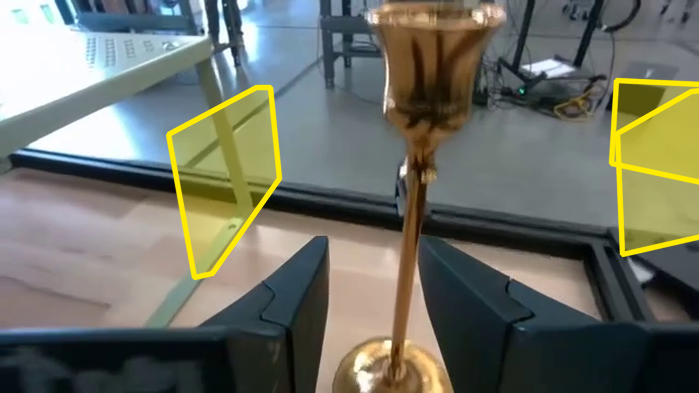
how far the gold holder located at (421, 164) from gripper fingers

roughly 1.2 inches

